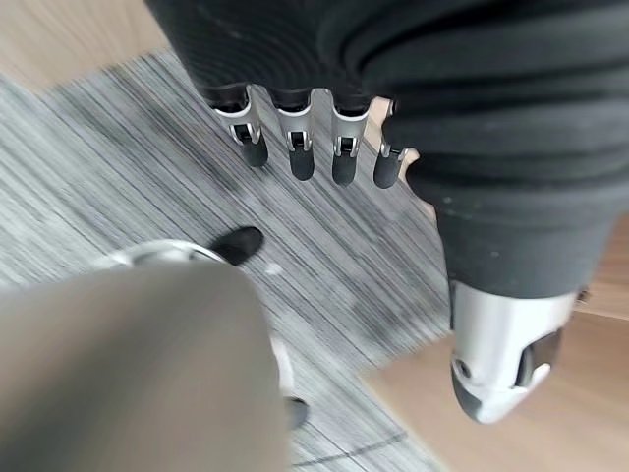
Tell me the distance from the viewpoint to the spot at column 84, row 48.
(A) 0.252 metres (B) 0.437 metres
B
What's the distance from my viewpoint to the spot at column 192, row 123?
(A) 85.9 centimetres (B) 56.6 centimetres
B
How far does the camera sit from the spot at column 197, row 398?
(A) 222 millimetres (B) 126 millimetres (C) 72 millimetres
B
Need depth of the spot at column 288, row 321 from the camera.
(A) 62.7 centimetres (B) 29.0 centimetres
A
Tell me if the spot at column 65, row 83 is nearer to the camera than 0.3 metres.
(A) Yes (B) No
B
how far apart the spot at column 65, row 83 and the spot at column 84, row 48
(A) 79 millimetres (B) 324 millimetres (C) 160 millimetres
A
